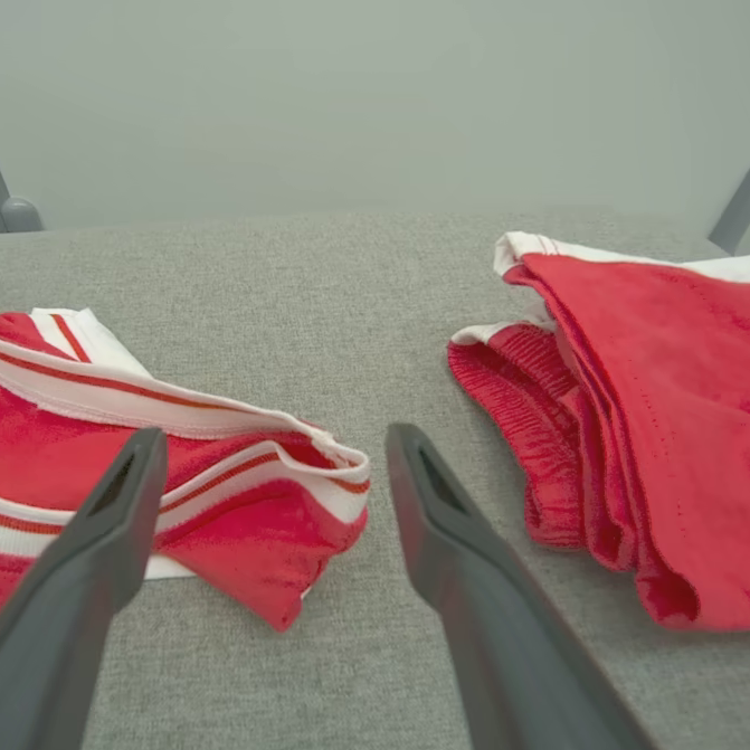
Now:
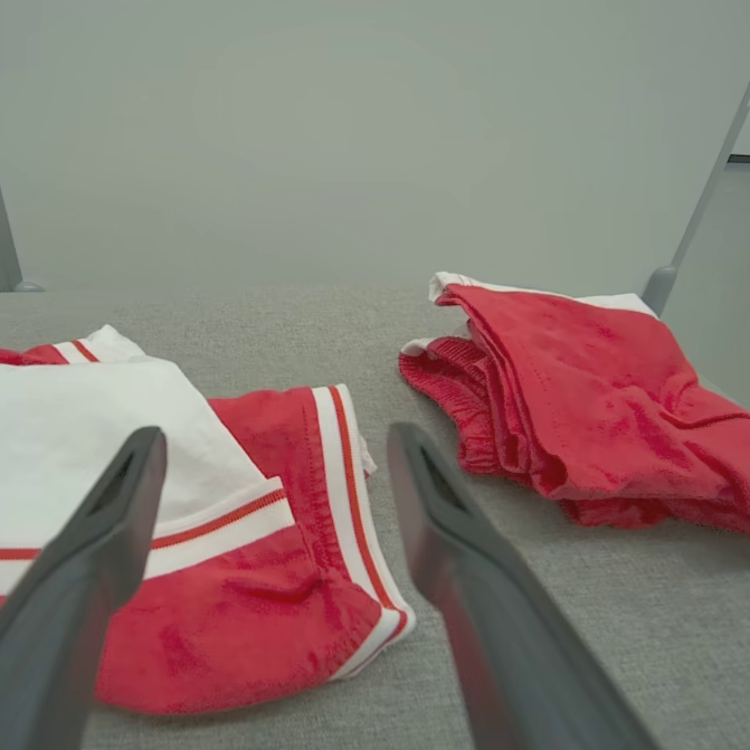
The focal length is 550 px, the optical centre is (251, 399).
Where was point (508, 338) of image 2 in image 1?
[611, 357]
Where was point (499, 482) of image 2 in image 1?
[578, 550]
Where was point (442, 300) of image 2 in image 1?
[514, 277]
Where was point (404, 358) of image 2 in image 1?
[454, 347]
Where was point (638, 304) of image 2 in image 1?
out of view
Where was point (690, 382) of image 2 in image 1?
out of view
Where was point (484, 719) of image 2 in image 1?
on the gripper
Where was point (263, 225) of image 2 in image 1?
[282, 118]
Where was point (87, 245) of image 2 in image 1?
[77, 152]
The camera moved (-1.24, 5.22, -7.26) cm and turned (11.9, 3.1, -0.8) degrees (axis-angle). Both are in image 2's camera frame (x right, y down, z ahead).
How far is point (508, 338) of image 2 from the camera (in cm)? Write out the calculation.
Match in image 1: (611, 357)
Lens distortion: small
Without the rotation = (611, 357) rotated by (-11.9, -3.1, 0.8) degrees = (572, 476)
Shift in y = 476 - 338 = 138 px
Pixels from centre = 476 - 399 = 77 px
Depth = (focal length * move down - pixels from centre * move ahead) / shift = (550 * 5.22 - 77 * (-7.26)) / 138 = (2871 - (-559.02)) / 138 = 3430.02 / 138 = 24.9 cm
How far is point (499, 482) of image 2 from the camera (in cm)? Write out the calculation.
Match in image 1: (578, 550)
Lens distortion: small
Without the rotation = (578, 550) rotated by (-11.9, -3.1, 0.8) degrees = (561, 680)
Shift in y = 680 - 482 = 198 px
Pixels from centre = 680 - 399 = 281 px
Depth = (focal length * move down - pixels from centre * move ahead) / shift = (550 * 5.22 - 281 * (-7.26)) / 198 = (2871 - (-2040.06)) / 198 = 4911.06 / 198 = 24.8 cm
